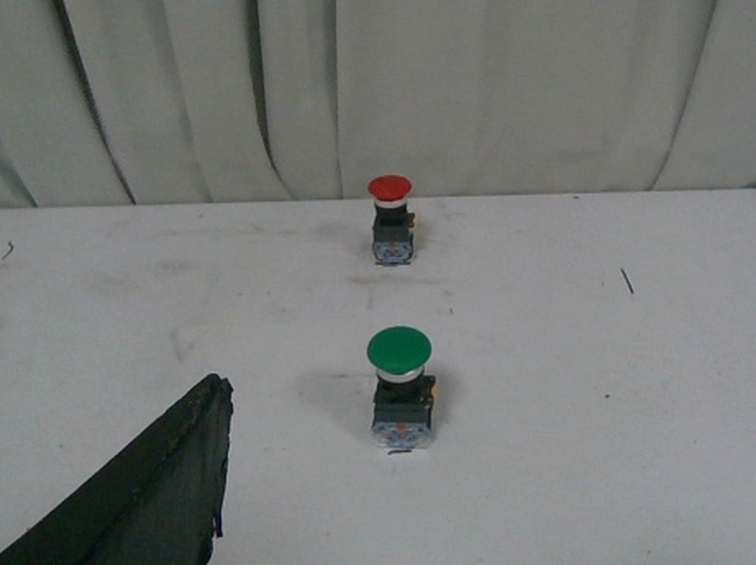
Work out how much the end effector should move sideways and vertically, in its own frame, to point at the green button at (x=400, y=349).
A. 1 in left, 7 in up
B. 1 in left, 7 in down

B. 1 in left, 7 in down

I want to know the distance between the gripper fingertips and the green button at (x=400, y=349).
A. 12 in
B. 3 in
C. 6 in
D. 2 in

A. 12 in

